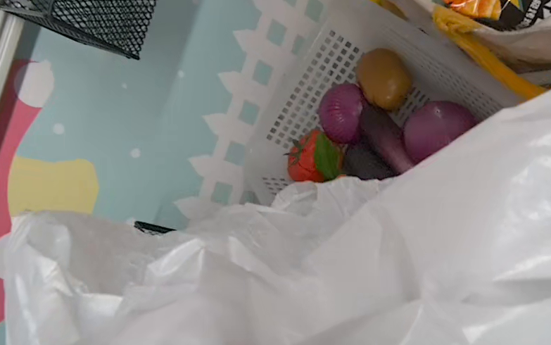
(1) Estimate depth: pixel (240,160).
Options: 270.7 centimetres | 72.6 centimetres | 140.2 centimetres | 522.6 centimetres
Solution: 72.6 centimetres
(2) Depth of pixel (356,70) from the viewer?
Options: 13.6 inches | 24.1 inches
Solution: 24.1 inches
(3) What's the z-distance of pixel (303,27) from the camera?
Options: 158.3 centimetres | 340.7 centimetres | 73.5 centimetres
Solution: 73.5 centimetres
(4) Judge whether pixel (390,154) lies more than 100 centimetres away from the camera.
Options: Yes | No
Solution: No
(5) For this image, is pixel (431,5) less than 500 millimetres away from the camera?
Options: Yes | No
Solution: Yes
